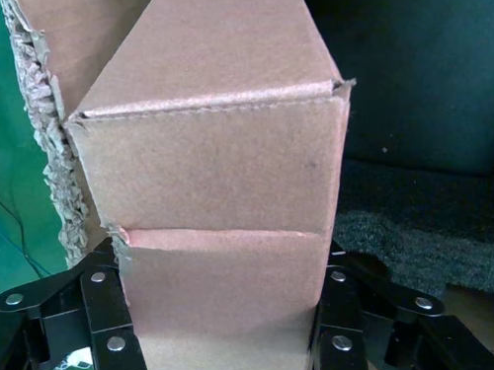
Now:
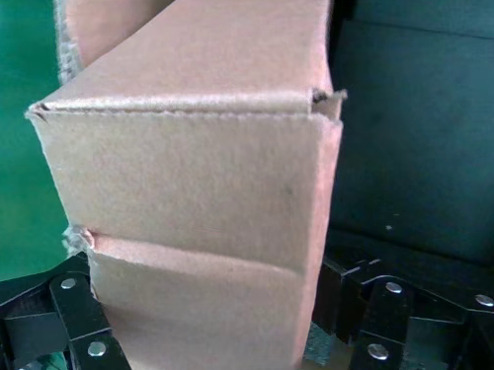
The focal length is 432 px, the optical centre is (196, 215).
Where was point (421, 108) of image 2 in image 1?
[403, 22]
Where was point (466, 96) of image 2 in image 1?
[448, 2]
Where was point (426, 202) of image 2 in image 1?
[419, 119]
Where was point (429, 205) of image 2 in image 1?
[422, 122]
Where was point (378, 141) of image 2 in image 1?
[365, 63]
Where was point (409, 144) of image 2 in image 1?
[395, 61]
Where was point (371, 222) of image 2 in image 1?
[368, 146]
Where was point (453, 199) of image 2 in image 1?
[446, 113]
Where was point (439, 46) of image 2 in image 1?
out of view
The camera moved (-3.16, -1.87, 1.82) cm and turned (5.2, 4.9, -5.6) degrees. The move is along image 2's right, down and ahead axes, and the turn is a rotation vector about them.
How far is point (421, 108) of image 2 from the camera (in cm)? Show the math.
Same point in image 1: (403, 22)
Lens distortion: small
Without the rotation = (403, 22) rotated by (-5.2, -4.9, 5.6) degrees = (368, 91)
Parallax in x = 368 - 421 = -53 px
Pixels from centre = 368 - 196 = 172 px
Depth = (focal length * move right - pixels from centre * move ahead) / parallax = (432 * (-3.16) - 172 * 1.82) / (-53) = (-1365.12 - 313.04) / (-53) = -1678.16 / (-53) = 31.7 cm
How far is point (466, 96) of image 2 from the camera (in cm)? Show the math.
Same point in image 1: (448, 2)
Lens distortion: small
Without the rotation = (448, 2) rotated by (-5.2, -4.9, 5.6) degrees = (409, 78)
Parallax in x = 409 - 466 = -57 px
Pixels from centre = 409 - 196 = 213 px
Depth = (focal length * move right - pixels from centre * move ahead) / parallax = (432 * (-3.16) - 213 * 1.82) / (-57) = (-1365.12 - 387.66) / (-57) = -1752.78 / (-57) = 30.8 cm
